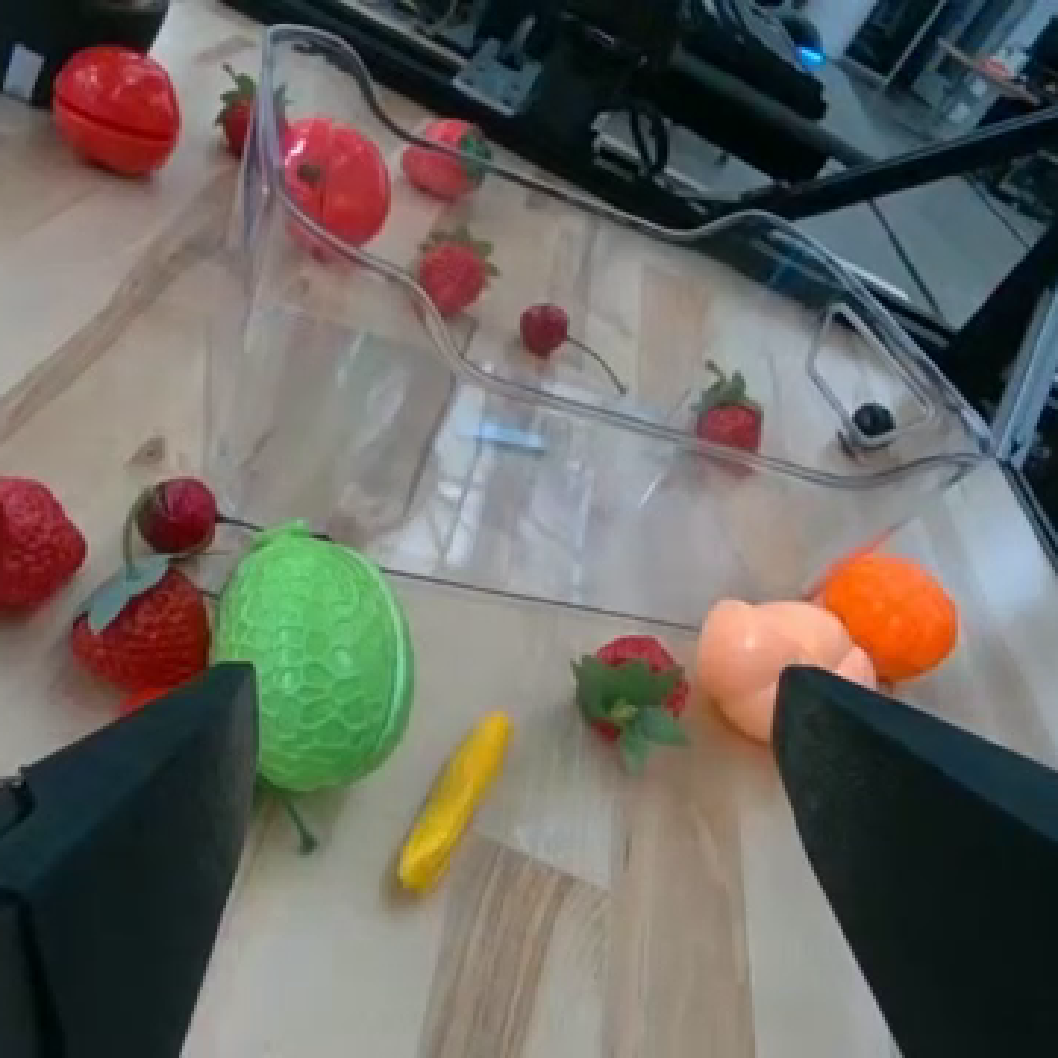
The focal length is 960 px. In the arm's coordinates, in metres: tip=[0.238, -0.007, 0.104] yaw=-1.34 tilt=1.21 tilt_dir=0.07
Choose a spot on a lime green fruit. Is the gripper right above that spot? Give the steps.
Lime green fruit: at (312, 621)
Spot straight below the gripper: (270, 1030)
Offset right in the picture ≈ -0.009 m (as if seen from straight overhead; perspective puts the point's pixel right of the landing spot)
Offset up in the picture ≈ 0.072 m
Picture right, in the arm's axes = (cos(yaw), sin(yaw)) = (cos(-1.34), sin(-1.34)) = (0.229, -0.973)
Picture up, in the arm's axes = (-sin(yaw), cos(yaw)) = (0.973, 0.229)
Move = offset right · picture right + offset up · picture up = -0.009 · (0.229, -0.973) + 0.072 · (0.973, 0.229) = (0.068, 0.025) m
Target = tip + move = (0.238, -0.007) + (0.068, 0.025) = (0.306, 0.018) m
Distance to move = √(0.068² + 0.025²) = 0.072 m
Lined up (within 0.02 m)? 0.072 ≥ 0.02, so no
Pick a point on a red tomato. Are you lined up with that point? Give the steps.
Red tomato: at (116, 101)
Spot straight below the gripper: (270, 1030)
Offset right in the picture ≈ -0.107 m
Offset up in the picture ≈ 0.301 m
Picture right, in the arm's axes = (cos(yaw), sin(yaw)) = (cos(-1.34), sin(-1.34)) = (0.229, -0.973)
Picture up, in the arm's axes = (-sin(yaw), cos(yaw)) = (0.973, 0.229)
Move = offset right · picture right + offset up · picture up = -0.107 · (0.229, -0.973) + 0.301 · (0.973, 0.229) = (0.268, 0.173) m
Target = tip + move = (0.238, -0.007) + (0.268, 0.173) = (0.506, 0.166) m
Distance to move = √(0.268² + 0.173²) = 0.319 m
Lined up (within 0.02 m)? 0.319 ≥ 0.02, so no
